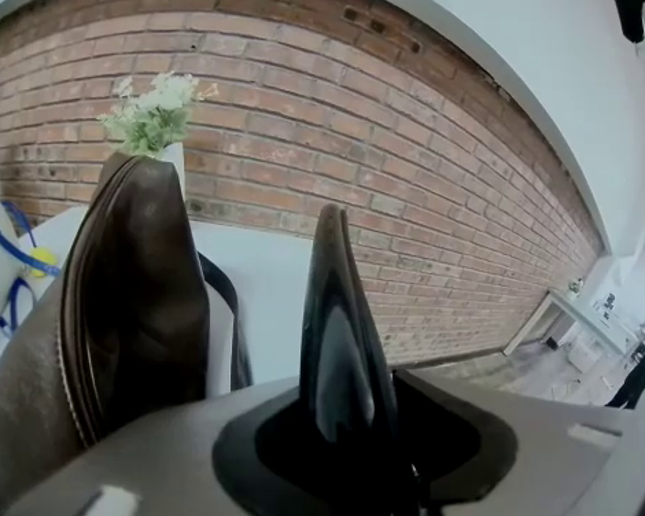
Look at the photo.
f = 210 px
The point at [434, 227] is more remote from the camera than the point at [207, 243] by 19.9 cm.
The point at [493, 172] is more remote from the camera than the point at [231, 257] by 14.2 cm.
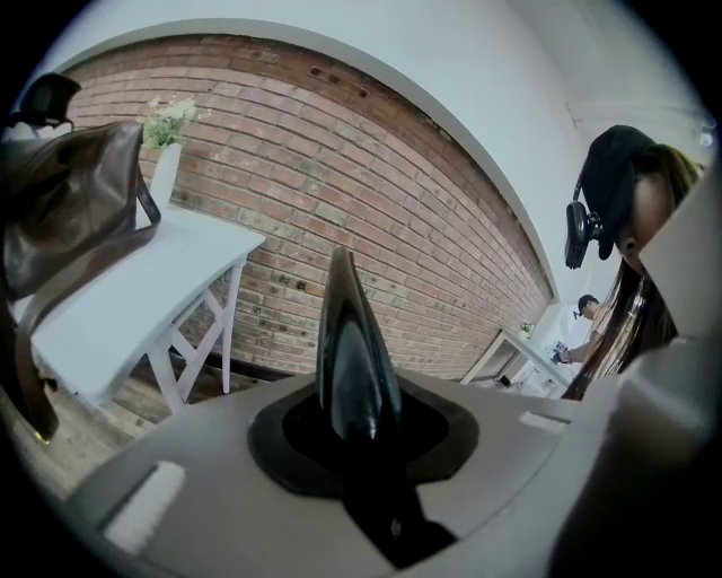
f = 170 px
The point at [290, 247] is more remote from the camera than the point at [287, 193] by 7.8 cm.
